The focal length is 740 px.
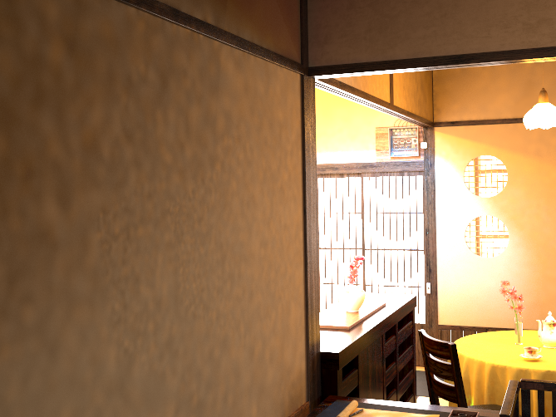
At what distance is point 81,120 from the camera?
2068 mm

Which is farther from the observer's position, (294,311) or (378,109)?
(378,109)

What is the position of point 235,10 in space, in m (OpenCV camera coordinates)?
(-0.18, -0.83, 3.04)

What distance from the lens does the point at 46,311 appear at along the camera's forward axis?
1.93 metres

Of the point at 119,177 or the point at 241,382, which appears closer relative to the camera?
the point at 119,177

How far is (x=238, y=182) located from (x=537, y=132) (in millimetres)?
4896

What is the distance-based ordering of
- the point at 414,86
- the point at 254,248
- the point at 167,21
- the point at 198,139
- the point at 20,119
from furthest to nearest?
the point at 414,86 → the point at 254,248 → the point at 198,139 → the point at 167,21 → the point at 20,119

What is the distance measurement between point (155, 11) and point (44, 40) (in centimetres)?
58

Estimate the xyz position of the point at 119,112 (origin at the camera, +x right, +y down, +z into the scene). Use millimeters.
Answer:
(-487, -295, 2243)

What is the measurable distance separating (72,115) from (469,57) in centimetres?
219

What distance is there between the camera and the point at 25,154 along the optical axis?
6.07ft

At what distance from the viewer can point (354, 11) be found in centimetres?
376

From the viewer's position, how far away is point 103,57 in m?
2.17

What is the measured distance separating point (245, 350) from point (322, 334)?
1413 mm

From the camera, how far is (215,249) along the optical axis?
2858mm

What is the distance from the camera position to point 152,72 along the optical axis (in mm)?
2425

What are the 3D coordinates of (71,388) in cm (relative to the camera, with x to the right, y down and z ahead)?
(-57, 49, 203)

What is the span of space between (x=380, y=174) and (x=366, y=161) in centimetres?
20

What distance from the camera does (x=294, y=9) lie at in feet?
12.2

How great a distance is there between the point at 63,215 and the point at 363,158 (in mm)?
5978

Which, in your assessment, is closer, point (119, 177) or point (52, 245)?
point (52, 245)

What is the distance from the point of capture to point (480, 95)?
24.0 ft

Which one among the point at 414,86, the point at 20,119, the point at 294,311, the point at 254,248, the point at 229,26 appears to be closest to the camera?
the point at 20,119
